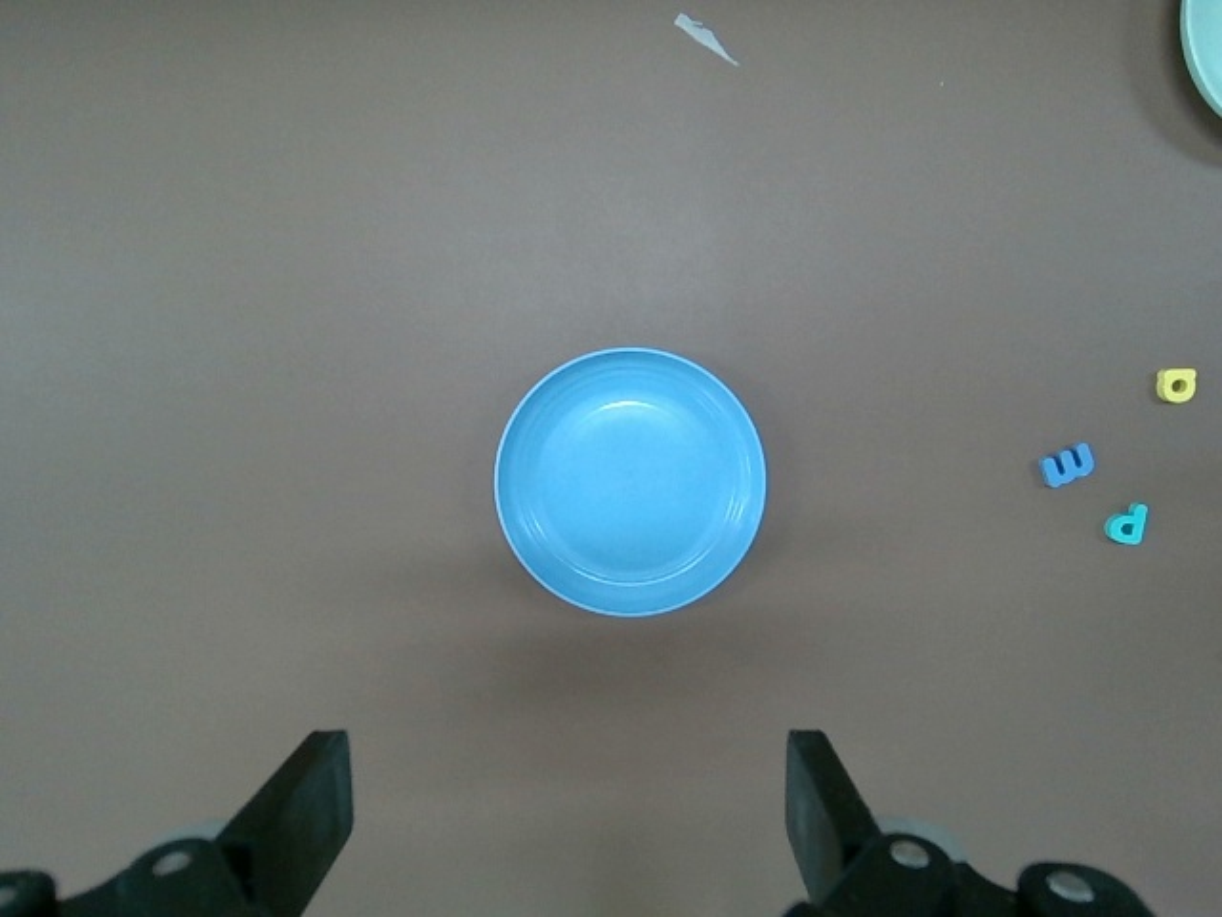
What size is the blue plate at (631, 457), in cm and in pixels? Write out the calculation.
Real size ≈ 19.5 cm
Edges: (495, 482), (764, 482)
Apparent size = 764 - 495 = 269 px
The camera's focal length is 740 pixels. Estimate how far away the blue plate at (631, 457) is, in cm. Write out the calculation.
Distance = focal length * real size / apparent size = 740 * 19.5 / 269 = 53.6 cm
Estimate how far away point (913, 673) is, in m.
0.578
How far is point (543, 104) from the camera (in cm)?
52.7
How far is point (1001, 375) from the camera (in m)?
0.552
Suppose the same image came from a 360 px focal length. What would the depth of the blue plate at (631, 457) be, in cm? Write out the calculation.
Distance = focal length * real size / apparent size = 360 * 19.5 / 269 = 26.1 cm
